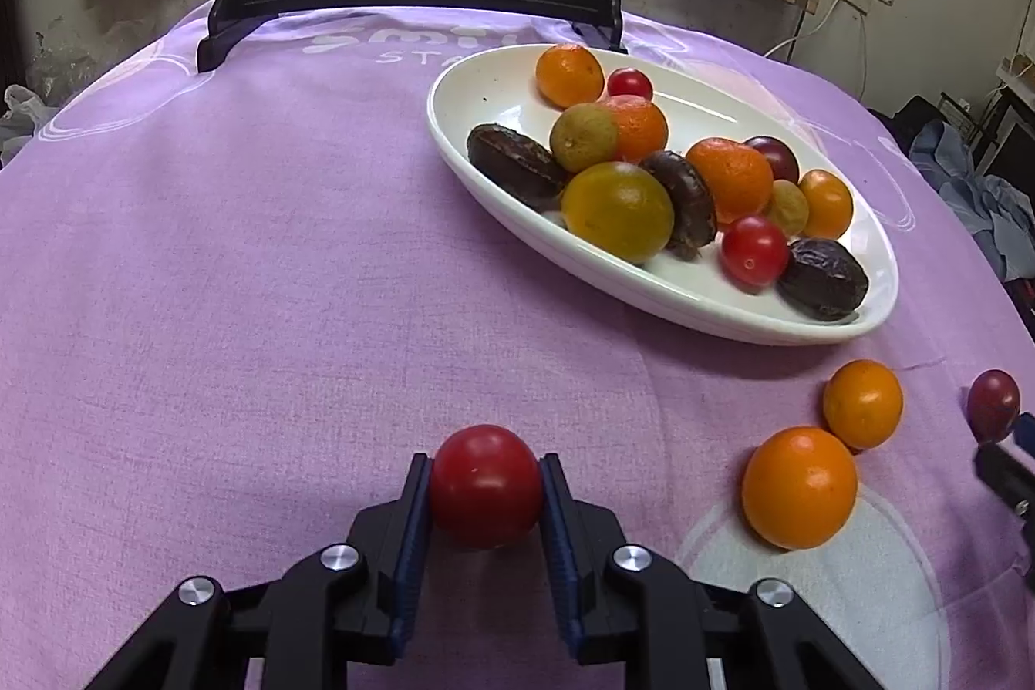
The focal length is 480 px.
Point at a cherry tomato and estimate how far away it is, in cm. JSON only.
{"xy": [625, 79], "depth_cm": 25.6}
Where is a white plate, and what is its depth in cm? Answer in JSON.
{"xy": [488, 86], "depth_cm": 24.0}
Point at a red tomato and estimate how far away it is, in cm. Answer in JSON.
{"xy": [483, 472], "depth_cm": 10.3}
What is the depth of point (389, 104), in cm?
24.3
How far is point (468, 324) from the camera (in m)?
0.160
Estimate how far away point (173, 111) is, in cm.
22.9
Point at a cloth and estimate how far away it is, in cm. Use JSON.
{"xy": [158, 365], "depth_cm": 13.4}
